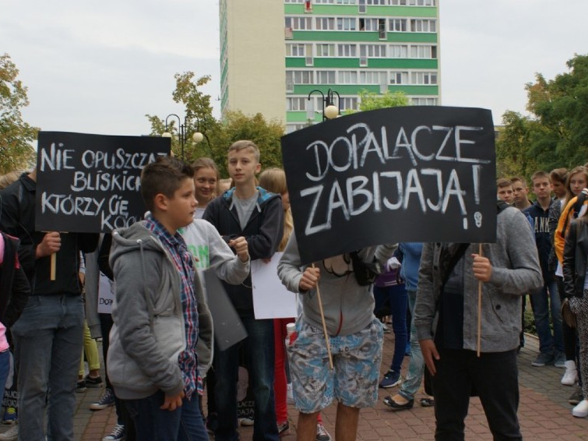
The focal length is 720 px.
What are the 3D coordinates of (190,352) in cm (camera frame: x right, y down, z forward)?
(-51, 65, 356)

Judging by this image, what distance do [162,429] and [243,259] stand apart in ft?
4.84

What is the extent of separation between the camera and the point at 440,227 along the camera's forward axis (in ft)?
12.4

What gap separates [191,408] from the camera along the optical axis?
12.0 feet

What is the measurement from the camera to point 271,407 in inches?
211

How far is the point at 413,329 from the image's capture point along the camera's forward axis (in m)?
6.49

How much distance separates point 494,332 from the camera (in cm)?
394

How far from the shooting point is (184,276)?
362cm

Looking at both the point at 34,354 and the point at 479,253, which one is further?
the point at 34,354

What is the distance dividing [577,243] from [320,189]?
343cm

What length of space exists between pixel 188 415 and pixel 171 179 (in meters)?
1.20

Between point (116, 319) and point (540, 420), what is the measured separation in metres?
4.26

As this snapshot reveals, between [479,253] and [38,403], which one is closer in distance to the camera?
[479,253]

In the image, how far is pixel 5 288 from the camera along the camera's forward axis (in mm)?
4091

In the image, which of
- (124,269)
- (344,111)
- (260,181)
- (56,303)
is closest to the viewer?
(124,269)

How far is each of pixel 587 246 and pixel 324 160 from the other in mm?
3448

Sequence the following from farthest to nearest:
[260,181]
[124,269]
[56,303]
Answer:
[260,181] > [56,303] > [124,269]

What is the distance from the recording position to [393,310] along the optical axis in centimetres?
763

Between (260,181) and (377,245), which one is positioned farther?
(260,181)

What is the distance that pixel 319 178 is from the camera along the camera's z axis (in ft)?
13.2

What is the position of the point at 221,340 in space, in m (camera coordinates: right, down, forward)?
(-0.45, 0.74, 4.49)

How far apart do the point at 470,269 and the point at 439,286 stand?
0.23 meters

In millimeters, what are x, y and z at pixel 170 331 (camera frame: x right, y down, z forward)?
(-596, 534, 3478)
